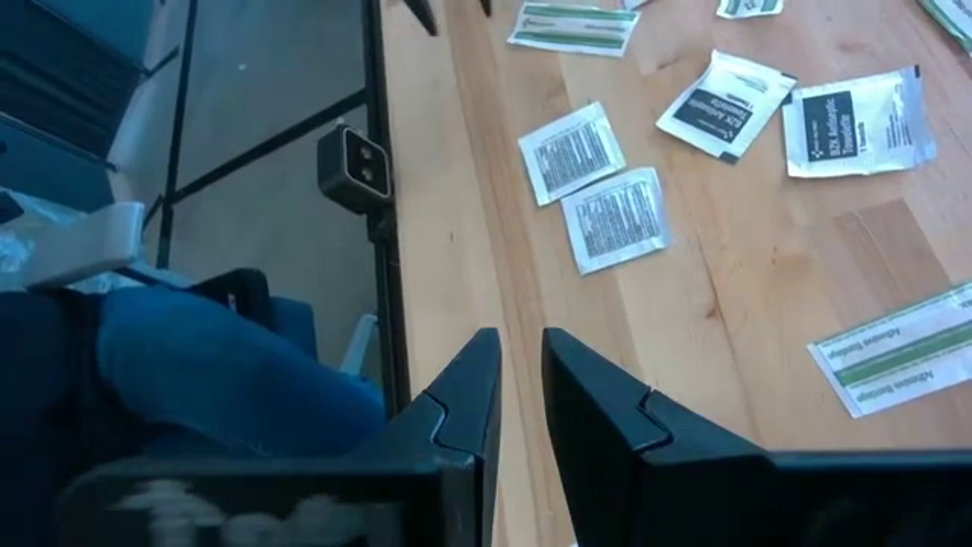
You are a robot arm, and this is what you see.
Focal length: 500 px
If this picture were rotated 180 degrees, would the green strip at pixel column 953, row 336 end up to the right or left of the square packet at pixel column 717, row 116?

Left

If someone named the wrong side of the square packet at pixel column 717, row 116 for the green strip from the camera's view, which side would a correction say: left or right?

Right

